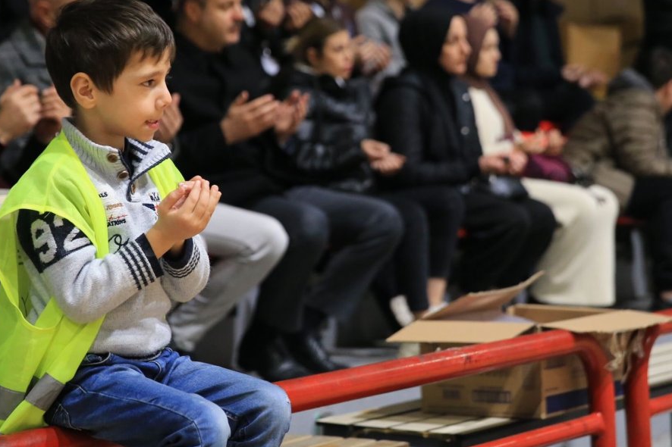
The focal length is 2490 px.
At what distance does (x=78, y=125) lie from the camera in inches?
145

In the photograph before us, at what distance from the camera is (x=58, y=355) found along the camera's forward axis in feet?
11.3

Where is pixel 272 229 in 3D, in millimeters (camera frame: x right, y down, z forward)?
(-178, 16, 6982)

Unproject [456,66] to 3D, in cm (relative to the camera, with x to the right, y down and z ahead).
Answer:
(44, -58, 913)

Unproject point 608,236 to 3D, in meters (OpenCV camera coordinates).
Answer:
(1.04, 0.05, 9.50)

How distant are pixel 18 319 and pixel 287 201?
4.09m

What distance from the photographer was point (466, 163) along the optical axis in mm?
8983

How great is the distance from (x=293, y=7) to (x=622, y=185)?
156 cm

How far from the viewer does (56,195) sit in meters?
3.46

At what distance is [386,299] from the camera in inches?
330

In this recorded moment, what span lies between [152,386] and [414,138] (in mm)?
5339

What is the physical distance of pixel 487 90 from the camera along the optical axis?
9.66 m

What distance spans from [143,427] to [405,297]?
4869mm

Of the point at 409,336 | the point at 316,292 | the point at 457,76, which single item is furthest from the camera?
the point at 457,76

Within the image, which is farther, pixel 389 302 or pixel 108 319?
pixel 389 302

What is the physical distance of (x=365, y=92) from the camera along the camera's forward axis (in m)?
9.03

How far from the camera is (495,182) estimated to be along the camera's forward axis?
9138mm

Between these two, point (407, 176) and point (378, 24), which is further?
point (378, 24)

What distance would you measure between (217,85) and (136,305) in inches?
164

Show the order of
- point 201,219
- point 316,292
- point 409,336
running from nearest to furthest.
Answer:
1. point 201,219
2. point 409,336
3. point 316,292

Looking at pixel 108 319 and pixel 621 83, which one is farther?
pixel 621 83

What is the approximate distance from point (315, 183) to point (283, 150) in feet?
0.72

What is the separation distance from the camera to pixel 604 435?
209 inches
